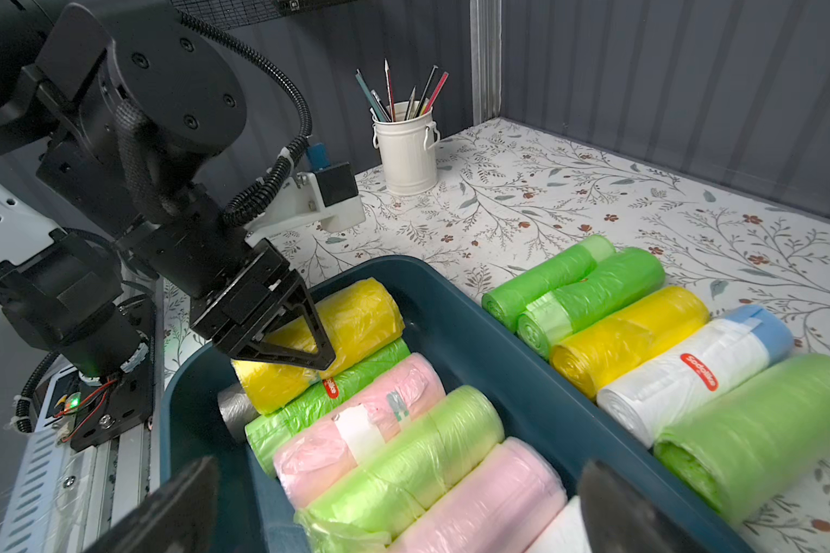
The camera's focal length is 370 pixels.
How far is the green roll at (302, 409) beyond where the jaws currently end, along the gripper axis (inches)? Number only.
5.8

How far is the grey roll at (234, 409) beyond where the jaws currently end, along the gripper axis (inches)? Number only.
6.2

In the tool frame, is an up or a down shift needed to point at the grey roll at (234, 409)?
down

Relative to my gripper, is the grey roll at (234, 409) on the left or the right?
left

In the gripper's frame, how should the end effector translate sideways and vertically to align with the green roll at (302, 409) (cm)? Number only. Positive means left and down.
[7.9, 12.9]

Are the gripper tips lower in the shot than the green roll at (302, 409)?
yes

